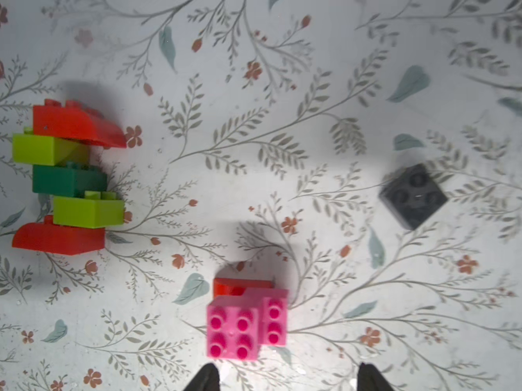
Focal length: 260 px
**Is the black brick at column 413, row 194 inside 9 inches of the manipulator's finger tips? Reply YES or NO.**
YES

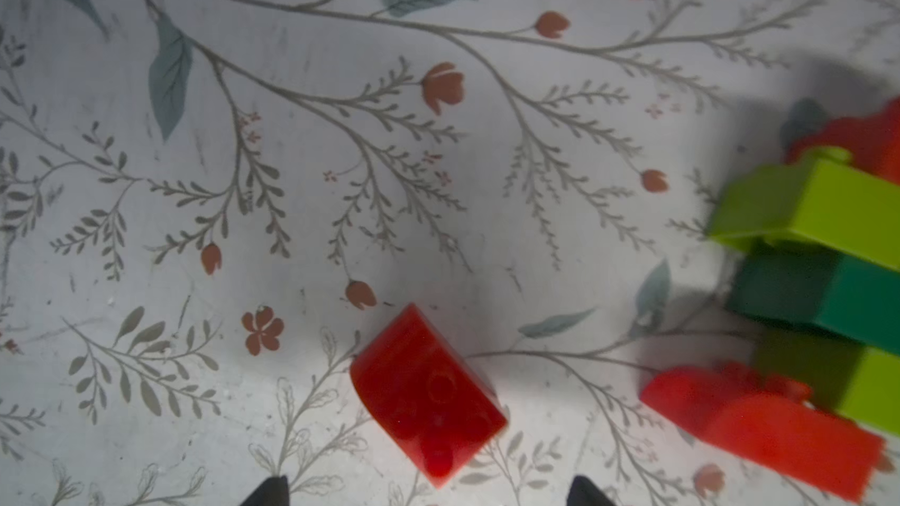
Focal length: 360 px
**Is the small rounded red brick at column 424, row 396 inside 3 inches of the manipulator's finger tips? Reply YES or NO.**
YES

